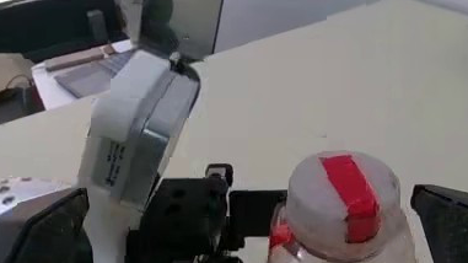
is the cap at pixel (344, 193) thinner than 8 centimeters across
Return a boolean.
true
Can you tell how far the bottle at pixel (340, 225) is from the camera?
15.3 centimeters
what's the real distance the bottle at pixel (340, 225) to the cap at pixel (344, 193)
1.1 centimeters
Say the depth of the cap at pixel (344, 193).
15.8 centimeters
